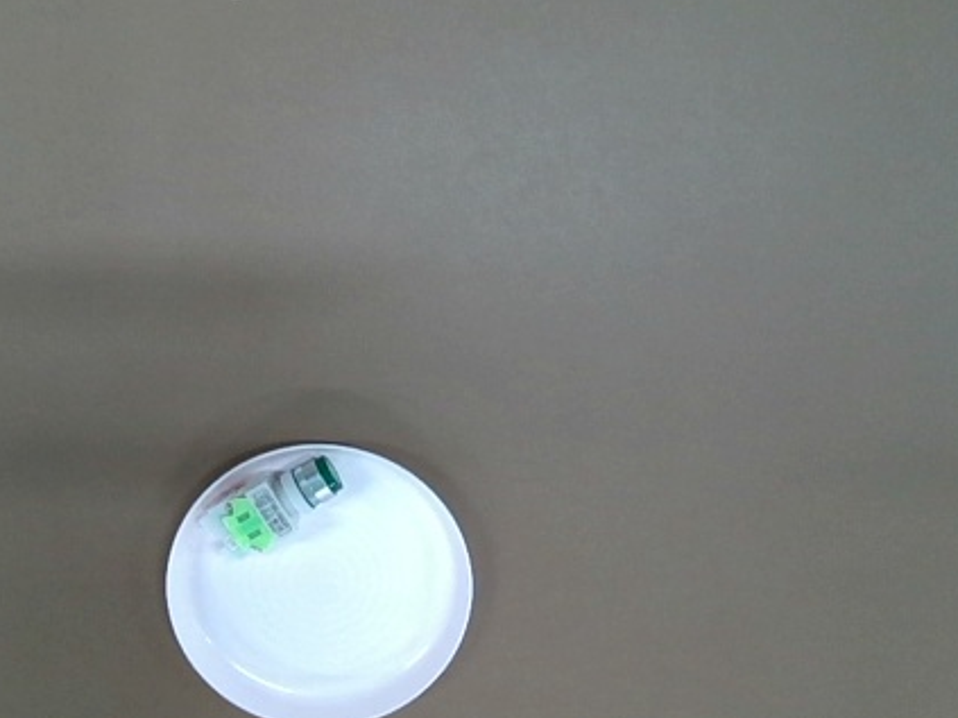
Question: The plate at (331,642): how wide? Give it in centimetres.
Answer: To fit around the plate at (331,642), the fingers should spread 18.5 centimetres.

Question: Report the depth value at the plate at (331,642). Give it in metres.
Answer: Looking through the camera, the plate at (331,642) is about 0.552 metres away.

